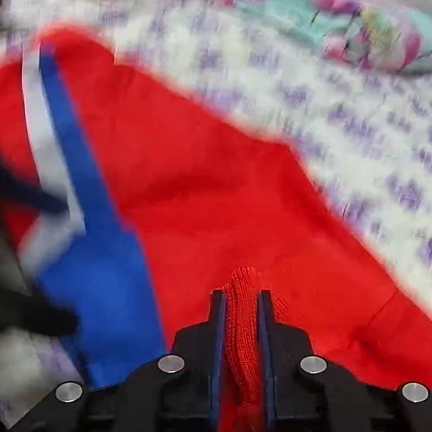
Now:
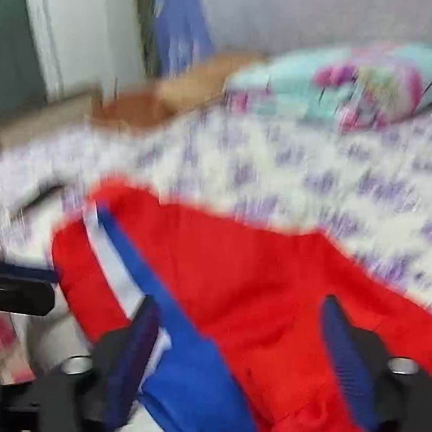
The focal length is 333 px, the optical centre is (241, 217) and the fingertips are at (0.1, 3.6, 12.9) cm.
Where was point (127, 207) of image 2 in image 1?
[75, 56]
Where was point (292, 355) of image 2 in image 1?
[225, 268]
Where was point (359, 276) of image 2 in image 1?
[316, 203]
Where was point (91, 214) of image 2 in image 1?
[32, 57]
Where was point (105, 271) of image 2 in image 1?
[28, 120]
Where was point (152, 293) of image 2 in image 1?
[75, 156]
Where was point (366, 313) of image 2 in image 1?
[318, 246]
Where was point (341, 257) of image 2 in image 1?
[302, 179]
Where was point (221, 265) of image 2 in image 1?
[165, 143]
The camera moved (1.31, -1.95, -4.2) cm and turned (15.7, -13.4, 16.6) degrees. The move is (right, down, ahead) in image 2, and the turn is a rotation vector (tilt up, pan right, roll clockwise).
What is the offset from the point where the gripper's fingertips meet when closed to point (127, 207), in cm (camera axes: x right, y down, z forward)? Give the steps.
In image 1: (75, 56)
Lens distortion: too large to triangulate
Depth ≈ 32.1 cm
Right of the camera ≈ -11.4 cm
Down from the camera ≈ -1.0 cm
From the fingertips = (right, down, depth) - fingertips = (-11.4, -1.0, 32.1) - (0.1, 3.6, 12.9) = (-11.5, -4.6, 19.2) cm
Between the fingers? no
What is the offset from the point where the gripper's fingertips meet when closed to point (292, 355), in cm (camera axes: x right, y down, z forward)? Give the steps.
In image 1: (225, 268)
Lens distortion: too large to triangulate
Depth ≈ 19.5 cm
Right of the camera ≈ 3.2 cm
Down from the camera ≈ 8.7 cm
From the fingertips = (right, down, depth) - fingertips = (3.2, 8.7, 19.5) - (0.1, 3.6, 12.9) = (3.1, 5.1, 6.6) cm
Between the fingers? no
